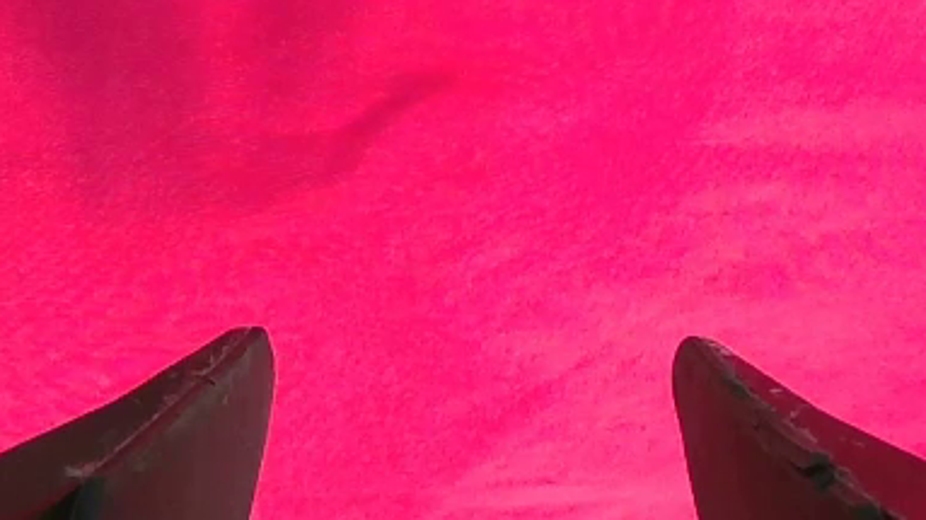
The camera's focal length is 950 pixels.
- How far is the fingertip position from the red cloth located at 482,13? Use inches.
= 2.8
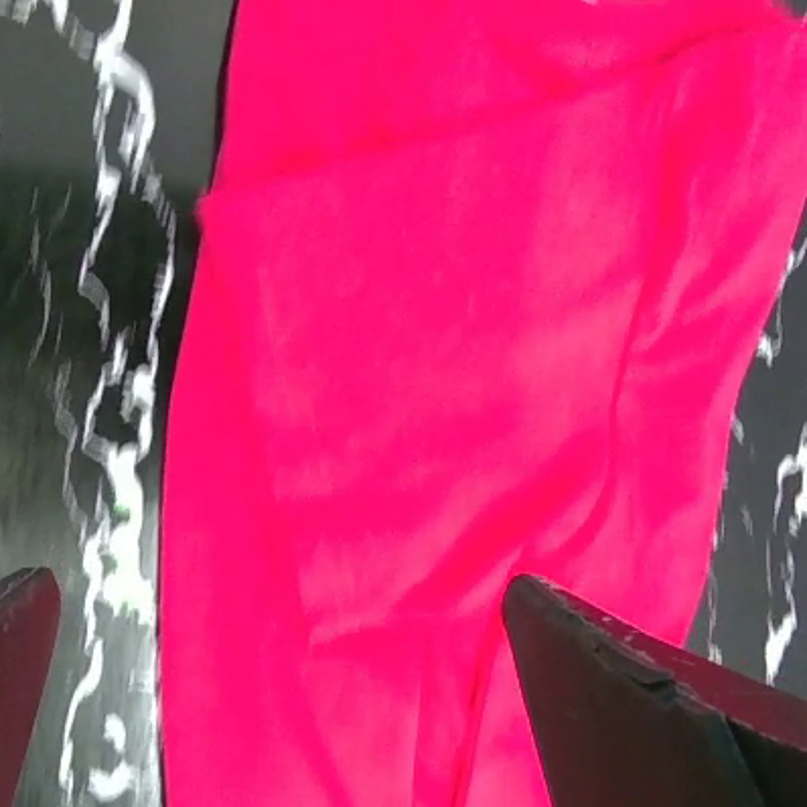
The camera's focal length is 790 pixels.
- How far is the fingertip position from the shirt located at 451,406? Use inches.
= 7.0
